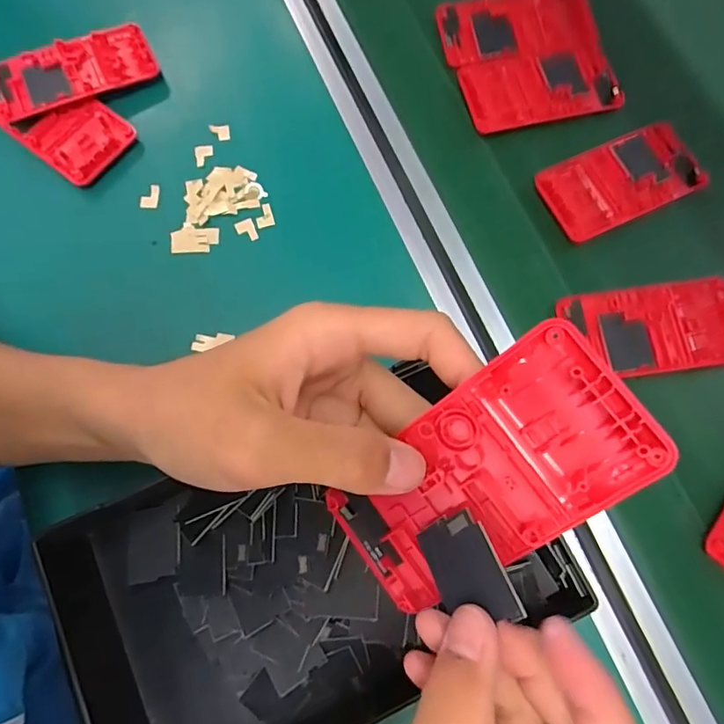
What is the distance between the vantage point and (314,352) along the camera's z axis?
0.196 metres

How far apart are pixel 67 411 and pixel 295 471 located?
11.4 centimetres

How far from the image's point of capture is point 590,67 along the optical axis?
1.377 feet

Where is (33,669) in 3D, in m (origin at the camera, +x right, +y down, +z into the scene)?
(-0.209, 0.196, 0.334)

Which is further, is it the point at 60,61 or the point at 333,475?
the point at 60,61

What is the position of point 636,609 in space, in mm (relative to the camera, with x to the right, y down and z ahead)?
(175, 157, 331)

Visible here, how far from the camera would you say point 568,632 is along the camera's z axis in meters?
0.167

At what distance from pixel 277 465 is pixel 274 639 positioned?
165mm

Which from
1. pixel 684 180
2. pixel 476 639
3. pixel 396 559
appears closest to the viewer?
pixel 476 639

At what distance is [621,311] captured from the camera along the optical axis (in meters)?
0.358

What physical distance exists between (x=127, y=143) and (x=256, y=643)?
14.24 inches

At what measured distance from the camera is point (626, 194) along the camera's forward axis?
0.386 metres

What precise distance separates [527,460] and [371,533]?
7.2cm

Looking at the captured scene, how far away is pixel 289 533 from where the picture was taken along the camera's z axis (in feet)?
0.972

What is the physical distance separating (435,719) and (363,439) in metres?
0.089

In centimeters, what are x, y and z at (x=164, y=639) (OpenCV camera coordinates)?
(-12.1, 17.1, 32.2)

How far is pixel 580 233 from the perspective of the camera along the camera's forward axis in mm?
377

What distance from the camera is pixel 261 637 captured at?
0.958 feet

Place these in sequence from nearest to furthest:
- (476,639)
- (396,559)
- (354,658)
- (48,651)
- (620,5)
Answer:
(476,639) → (396,559) → (354,658) → (48,651) → (620,5)

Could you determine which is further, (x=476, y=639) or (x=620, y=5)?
(x=620, y=5)

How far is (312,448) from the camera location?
0.179 metres

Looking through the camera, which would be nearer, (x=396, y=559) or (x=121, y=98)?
(x=396, y=559)

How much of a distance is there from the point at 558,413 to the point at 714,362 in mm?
243
